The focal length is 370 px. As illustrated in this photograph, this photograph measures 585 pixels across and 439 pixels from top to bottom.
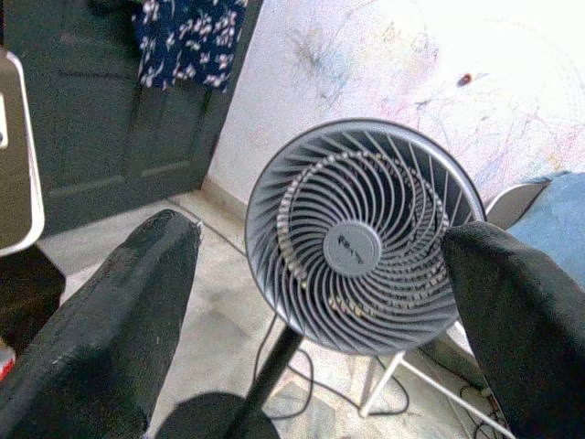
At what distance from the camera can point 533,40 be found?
983 millimetres

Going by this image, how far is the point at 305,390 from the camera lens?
994 mm

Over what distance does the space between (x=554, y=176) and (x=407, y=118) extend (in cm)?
43.3

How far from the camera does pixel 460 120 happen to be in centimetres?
110.3

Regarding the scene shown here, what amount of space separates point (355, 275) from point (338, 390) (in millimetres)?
765

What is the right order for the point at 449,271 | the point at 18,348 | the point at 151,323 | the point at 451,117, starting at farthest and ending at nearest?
1. the point at 451,117
2. the point at 18,348
3. the point at 449,271
4. the point at 151,323

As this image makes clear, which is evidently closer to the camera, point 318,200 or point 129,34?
point 318,200

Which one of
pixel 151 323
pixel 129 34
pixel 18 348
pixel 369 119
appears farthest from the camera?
pixel 129 34

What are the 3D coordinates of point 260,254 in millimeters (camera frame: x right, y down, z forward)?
(-37, 46, 442)

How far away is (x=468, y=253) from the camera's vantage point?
0.293 feet

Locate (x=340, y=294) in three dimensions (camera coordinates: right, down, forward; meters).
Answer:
(0.055, 0.086, 0.412)

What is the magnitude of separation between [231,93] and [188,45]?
35.0 cm

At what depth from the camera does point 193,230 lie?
0.09m

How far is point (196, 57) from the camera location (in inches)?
42.90

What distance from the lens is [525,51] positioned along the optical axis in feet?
3.27

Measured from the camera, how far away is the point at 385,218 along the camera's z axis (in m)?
0.38

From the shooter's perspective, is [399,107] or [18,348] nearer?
[18,348]

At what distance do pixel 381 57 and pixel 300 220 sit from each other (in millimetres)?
934

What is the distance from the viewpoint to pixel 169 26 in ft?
2.91

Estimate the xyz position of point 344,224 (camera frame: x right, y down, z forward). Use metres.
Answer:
(0.056, 0.009, 0.391)

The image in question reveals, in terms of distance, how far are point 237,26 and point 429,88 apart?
0.60 meters

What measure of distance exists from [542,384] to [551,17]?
121.3cm
